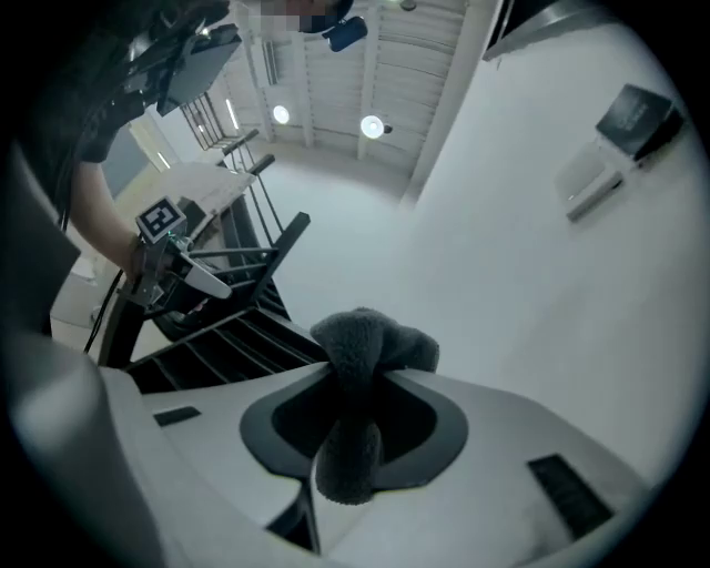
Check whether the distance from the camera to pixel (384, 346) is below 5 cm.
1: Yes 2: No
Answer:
2: No
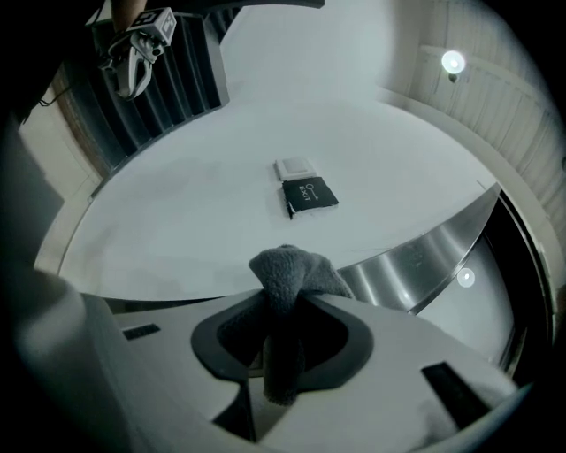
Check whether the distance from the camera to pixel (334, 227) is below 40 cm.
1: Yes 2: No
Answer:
1: Yes
